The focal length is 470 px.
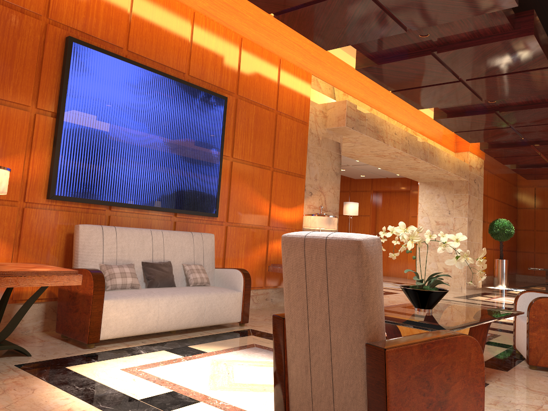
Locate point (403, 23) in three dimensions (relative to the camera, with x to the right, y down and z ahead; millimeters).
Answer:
(1388, -1748, 5094)

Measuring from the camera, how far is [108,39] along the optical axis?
4.55 m

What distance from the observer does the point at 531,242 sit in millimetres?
17173

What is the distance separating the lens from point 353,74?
8.28 metres

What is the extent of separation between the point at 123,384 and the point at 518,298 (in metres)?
3.64

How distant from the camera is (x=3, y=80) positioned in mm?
3814

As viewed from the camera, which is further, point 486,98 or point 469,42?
point 486,98

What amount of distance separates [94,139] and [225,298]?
6.42 ft

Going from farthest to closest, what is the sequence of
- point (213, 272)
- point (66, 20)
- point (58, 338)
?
point (213, 272) → point (66, 20) → point (58, 338)

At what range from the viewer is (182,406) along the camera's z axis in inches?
99.6

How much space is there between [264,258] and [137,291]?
247cm

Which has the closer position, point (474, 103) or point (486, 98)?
point (486, 98)

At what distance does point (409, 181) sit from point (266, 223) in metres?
9.21

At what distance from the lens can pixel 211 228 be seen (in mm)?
5551

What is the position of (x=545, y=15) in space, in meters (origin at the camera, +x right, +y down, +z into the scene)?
(3.66, -2.31, 6.39)

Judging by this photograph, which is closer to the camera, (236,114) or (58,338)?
(58,338)

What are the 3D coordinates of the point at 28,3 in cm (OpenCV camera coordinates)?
(-206, -153, 398)

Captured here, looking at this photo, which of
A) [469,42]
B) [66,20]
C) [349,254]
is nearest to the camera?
[349,254]

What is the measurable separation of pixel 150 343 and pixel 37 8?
298 centimetres

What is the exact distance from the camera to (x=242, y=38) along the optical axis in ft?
19.8

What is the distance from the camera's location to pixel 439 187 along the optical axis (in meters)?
12.6

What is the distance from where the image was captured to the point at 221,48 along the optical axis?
226 inches

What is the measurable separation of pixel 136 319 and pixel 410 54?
14.6 ft
